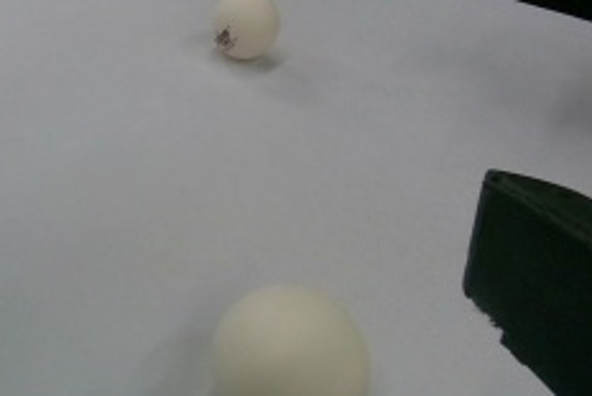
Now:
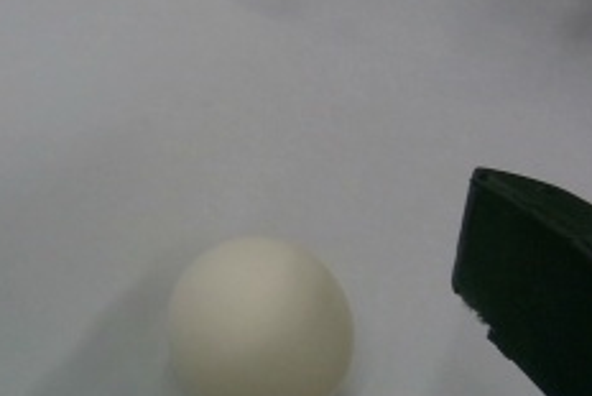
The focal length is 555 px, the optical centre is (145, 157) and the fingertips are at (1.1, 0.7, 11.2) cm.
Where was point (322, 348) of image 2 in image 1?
[344, 372]
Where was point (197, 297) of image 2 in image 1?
[232, 330]
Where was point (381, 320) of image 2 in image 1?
[398, 365]
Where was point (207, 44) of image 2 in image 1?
[234, 126]
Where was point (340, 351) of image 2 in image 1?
[359, 381]
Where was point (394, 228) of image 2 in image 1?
[408, 284]
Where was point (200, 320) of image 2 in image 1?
[240, 349]
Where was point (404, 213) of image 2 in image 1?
[417, 271]
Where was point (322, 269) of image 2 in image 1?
[342, 309]
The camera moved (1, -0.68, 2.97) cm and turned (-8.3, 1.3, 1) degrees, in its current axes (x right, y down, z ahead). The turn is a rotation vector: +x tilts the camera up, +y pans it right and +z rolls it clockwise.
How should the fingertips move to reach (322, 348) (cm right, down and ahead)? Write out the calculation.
Match in image 1: (344, 372)
Lens distortion: small
Without the rotation = (344, 372) rotated by (8.3, -1.3, -1) degrees = (325, 279)
Disparity in y = 279 - 348 = -69 px
Pixels from centre = 279 - 157 = 122 px
Depth = (focal length * move down - pixels from centre * move ahead) / disparity = (555 * (-0.68) - 122 * 2.97) / (-69) = (-377.4 - 362.34) / (-69) = -739.74 / (-69) = 10.7 cm
Right of the camera = (x - centre x) * depth / focal length = (322 - 145) * 10.7 / 555 = 3.4 cm
Down from the camera = (y - centre y) * depth / focal length = (348 - 157) * 10.7 / 555 = 3.7 cm
Offset = (right, down, depth) - fingertips = (3.4, 3.7, 10.7) - (1.1, 0.7, 11.2) = (2.3, 3.0, -0.5) cm
If I closed now, would that point be between the fingertips? no
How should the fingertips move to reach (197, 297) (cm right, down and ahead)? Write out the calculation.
Match in image 1: (232, 330)
Lens distortion: small
Without the rotation = (232, 330) rotated by (8.3, -1.3, -1) degrees = (219, 243)
Disparity in y = 243 - 297 = -54 px
Pixels from centre = 243 - 157 = 86 px
Depth = (focal length * move down - pixels from centre * move ahead) / disparity = (555 * (-0.68) - 86 * 2.97) / (-54) = (-377.4 - 255.42) / (-54) = -632.82 / (-54) = 11.7 cm
Right of the camera = (x - centre x) * depth / focal length = (197 - 145) * 11.7 / 555 = 1.1 cm
Down from the camera = (y - centre y) * depth / focal length = (297 - 157) * 11.7 / 555 = 3.0 cm
Offset = (right, down, depth) - fingertips = (1.1, 3.0, 11.7) - (1.1, 0.7, 11.2) = (0.0, 2.3, 0.5) cm
If I closed now, would that point be between the fingertips? no
